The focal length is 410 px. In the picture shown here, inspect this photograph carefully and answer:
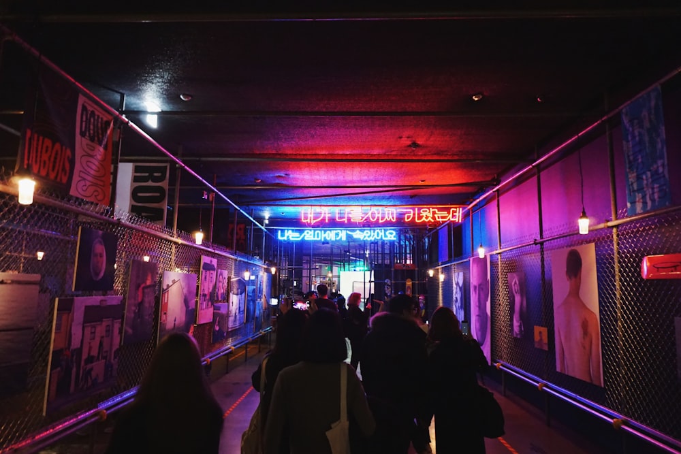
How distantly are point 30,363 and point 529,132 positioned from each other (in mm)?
7576

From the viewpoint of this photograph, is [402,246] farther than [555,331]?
Yes

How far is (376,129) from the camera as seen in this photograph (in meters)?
7.19

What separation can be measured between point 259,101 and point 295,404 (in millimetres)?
4876

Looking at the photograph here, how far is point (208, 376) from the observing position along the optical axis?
8.84m

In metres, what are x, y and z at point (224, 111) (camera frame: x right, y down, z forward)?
(-1.82, -1.81, 6.44)

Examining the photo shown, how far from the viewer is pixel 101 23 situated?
14.0 feet

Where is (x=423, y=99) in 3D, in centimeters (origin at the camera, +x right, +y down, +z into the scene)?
(122, -187, 603)

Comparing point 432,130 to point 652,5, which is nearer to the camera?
point 652,5

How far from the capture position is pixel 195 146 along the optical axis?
8328 mm

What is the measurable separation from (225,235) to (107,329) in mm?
8467

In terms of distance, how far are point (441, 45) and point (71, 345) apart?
15.9 ft

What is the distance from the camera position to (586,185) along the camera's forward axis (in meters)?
6.21

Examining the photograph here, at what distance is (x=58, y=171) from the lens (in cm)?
378

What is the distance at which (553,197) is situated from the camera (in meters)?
7.27

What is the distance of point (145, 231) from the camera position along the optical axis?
17.0 feet

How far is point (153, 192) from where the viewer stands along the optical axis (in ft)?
22.4

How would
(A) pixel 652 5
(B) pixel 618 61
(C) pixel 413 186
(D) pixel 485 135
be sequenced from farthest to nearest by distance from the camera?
(C) pixel 413 186 → (D) pixel 485 135 → (B) pixel 618 61 → (A) pixel 652 5

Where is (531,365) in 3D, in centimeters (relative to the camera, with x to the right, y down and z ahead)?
(346, 251, 743)

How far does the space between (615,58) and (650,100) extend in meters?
0.84

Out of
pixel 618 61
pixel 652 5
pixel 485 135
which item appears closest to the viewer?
pixel 652 5

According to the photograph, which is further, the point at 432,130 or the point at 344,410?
the point at 432,130

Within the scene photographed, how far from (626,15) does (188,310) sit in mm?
6793
